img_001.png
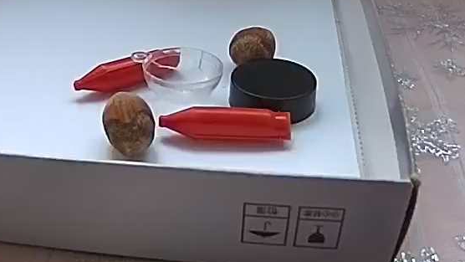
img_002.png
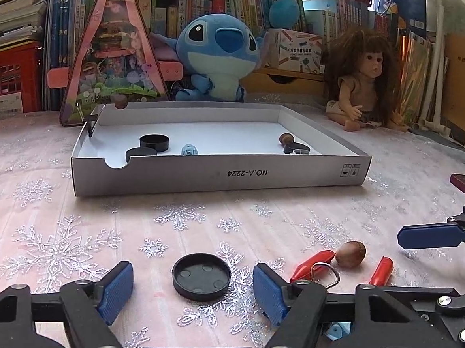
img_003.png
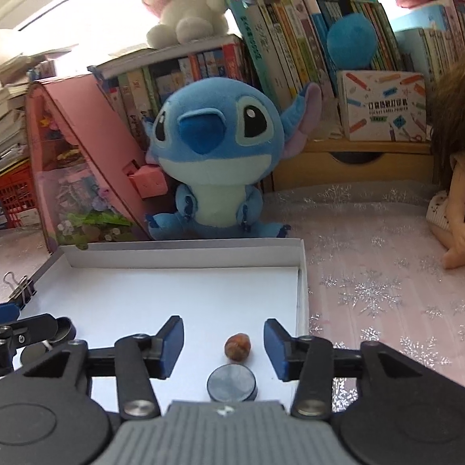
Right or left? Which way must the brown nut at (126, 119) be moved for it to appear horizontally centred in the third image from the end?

right

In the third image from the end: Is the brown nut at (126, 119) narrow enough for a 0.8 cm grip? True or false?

false

